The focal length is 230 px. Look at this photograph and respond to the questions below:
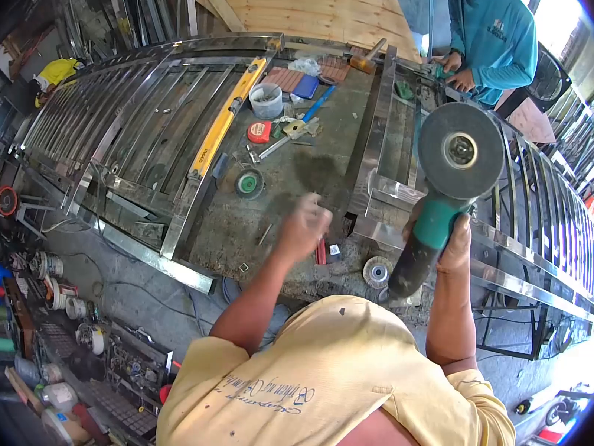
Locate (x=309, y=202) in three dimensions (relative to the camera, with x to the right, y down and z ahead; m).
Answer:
(0.024, -0.041, 0.447)

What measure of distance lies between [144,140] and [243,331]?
82.0cm

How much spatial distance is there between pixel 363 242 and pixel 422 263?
1.203ft

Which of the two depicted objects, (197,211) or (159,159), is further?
(159,159)

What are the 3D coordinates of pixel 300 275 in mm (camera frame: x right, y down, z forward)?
(10, 143, 610)

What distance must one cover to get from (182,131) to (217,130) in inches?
7.62

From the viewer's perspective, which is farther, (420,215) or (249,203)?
(249,203)

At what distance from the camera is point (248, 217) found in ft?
2.167

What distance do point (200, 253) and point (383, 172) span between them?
61.3 centimetres

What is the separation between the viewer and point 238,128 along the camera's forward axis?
0.735 metres

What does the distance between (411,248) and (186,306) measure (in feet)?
4.225

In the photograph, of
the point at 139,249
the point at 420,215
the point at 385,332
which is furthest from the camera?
the point at 139,249

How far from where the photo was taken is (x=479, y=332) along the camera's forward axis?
110.7cm

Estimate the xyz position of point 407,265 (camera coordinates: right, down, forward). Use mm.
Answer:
(156, 61, 293)

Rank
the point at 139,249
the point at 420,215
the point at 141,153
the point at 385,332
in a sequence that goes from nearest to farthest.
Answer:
the point at 420,215 < the point at 385,332 < the point at 139,249 < the point at 141,153

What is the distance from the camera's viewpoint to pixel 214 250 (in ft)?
2.061

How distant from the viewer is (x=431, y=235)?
0.840ft

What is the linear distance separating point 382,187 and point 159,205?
0.666 metres

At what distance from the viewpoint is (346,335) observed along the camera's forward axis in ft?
0.994

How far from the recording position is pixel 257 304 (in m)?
0.377

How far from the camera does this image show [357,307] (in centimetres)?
40.8

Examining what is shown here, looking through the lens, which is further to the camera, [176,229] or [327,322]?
[176,229]

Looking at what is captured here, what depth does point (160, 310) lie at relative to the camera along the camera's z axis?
1150 millimetres
